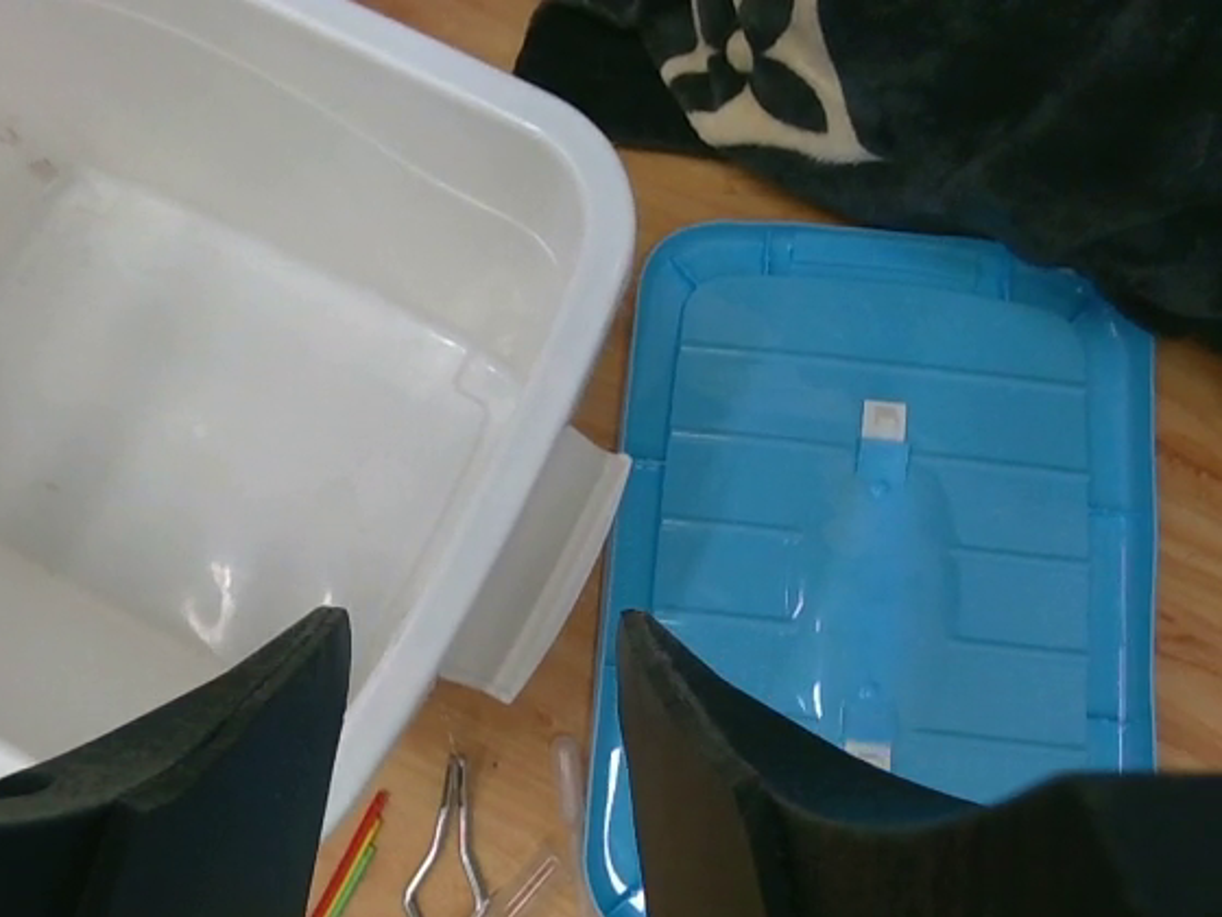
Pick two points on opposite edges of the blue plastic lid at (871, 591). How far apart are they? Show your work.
Actual size ≈ 24.8 cm
Edge pixels: (605, 589), (1153, 595)
Size in pixels = √((1153 − 605)² + (595 − 589)²) = 548 px
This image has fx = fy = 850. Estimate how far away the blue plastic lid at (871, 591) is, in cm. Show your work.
Distance = focal length × actual size ÷ size in pixels = 850 × 24.8 ÷ 548 = 38.5 cm
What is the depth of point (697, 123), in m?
0.399
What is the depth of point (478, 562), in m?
0.215
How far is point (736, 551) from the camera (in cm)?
38.6
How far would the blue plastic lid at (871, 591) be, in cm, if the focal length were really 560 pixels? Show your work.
Distance = focal length × actual size ÷ size in pixels = 560 × 24.8 ÷ 548 = 25.3 cm
